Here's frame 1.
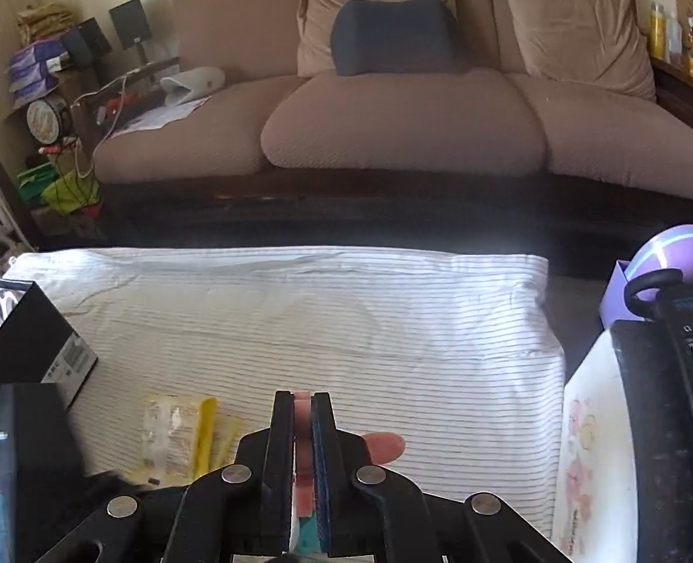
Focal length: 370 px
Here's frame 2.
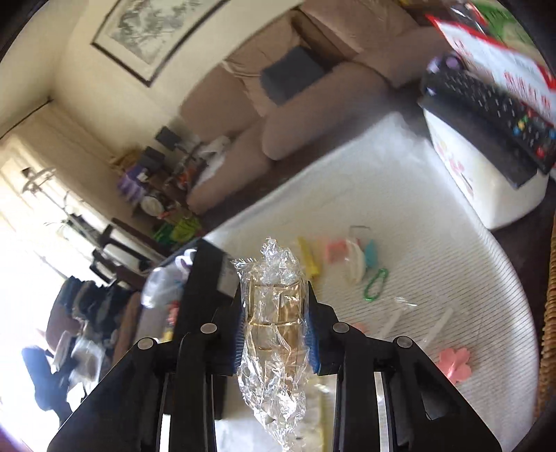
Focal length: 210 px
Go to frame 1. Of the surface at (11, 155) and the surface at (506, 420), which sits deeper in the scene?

The surface at (11, 155)

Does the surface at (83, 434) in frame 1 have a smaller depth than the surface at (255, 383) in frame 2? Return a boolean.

False

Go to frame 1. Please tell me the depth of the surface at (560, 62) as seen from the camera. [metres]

0.865 m

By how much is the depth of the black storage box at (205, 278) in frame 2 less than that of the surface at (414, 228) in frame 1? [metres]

0.525 m

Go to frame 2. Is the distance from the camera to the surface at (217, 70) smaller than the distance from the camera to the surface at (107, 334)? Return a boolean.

False

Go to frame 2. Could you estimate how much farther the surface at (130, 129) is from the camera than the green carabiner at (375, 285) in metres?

1.314 m

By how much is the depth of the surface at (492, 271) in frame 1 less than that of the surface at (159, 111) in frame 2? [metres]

1.164 m

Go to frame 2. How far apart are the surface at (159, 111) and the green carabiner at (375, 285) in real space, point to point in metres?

1.993 m

